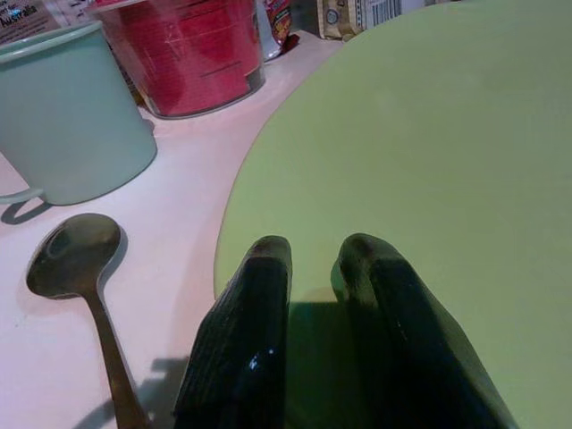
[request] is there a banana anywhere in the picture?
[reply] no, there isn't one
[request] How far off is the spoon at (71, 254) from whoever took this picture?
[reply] Looks like 16.6 centimeters.
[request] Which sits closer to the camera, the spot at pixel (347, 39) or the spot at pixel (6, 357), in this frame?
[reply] That's the spot at pixel (6, 357).
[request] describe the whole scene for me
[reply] a dark two-fingered gripper reaches in from the bottom over a big, round, flat green surface. to the left, on a pale pinkish-white surface, there's a metal spoon, a pale green mug and a clear container with something red in or behind it. some packages are partly visible along the top edge.
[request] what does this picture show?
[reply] a gripper's dark fingers over a large round green surface, with a spoon, a pale green mug and a red-looking clear container off to the left.
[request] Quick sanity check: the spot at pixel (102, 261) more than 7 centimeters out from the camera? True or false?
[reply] True.
